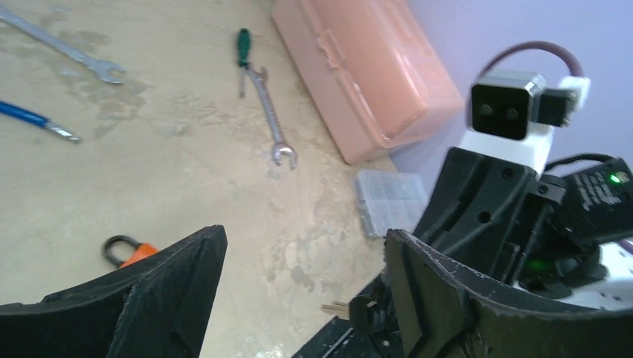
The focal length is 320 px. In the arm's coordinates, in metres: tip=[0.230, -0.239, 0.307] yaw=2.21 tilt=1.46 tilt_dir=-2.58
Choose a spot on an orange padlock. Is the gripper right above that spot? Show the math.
Orange padlock: at (137, 245)
Spot straight below the gripper: (153, 326)
Gap right in the image ≈ -0.041 m
Gap up in the image ≈ 0.080 m
Image right, in the arm's axes = (cos(yaw), sin(yaw)) = (cos(2.21), sin(2.21)) = (-0.597, 0.803)
Image up, in the arm's axes = (-sin(yaw), cos(yaw)) = (-0.803, -0.597)
Move = gap right * image right + gap up * image up = -0.041 * (-0.597, 0.803) + 0.080 * (-0.803, -0.597) = (-0.040, -0.081) m
New position = tip + move = (0.230, -0.239) + (-0.040, -0.081) = (0.190, -0.320) m
Distance to move = sqrt((-0.040)^2 + (-0.081)^2) = 0.090 m
Lined up (within 0.02 m)? 0.090 >= 0.02, so no
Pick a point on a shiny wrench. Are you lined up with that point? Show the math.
Shiny wrench: at (282, 148)
Spot straight below the gripper: (153, 326)
Gap right in the image ≈ 0.131 m
Gap up in the image ≈ 0.306 m
Image right, in the arm's axes = (cos(yaw), sin(yaw)) = (cos(2.21), sin(2.21)) = (-0.597, 0.803)
Image up, in the arm's axes = (-sin(yaw), cos(yaw)) = (-0.803, -0.597)
Move = gap right * image right + gap up * image up = 0.131 * (-0.597, 0.803) + 0.306 * (-0.803, -0.597) = (-0.324, -0.077) m
New position = tip + move = (0.230, -0.239) + (-0.324, -0.077) = (-0.094, -0.316) m
Distance to move = sqrt((-0.324)^2 + (-0.077)^2) = 0.333 m
Lined up (within 0.02 m)? 0.333 >= 0.02, so no
